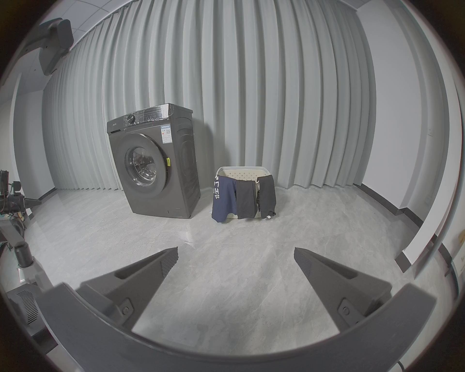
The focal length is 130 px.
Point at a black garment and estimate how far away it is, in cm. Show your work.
Position in the image: (246, 200)
Edge pixels: (246, 180), (247, 217)
Apparent size = √((247 − 246)² + (217 − 180)²) = 37 px
True size ≈ 24.9 cm
Distance = focal length × true size / apparent size = 130 × 24.9 / 37 = 87.5 cm
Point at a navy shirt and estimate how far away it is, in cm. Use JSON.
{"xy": [225, 185], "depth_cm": 81.1}
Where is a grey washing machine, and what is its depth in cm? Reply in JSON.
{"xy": [152, 140], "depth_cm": 69.7}
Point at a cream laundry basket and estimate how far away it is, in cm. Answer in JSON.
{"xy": [246, 173], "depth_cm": 106.8}
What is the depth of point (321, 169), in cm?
131.1
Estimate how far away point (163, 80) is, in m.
0.961
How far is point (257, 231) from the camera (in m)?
0.858
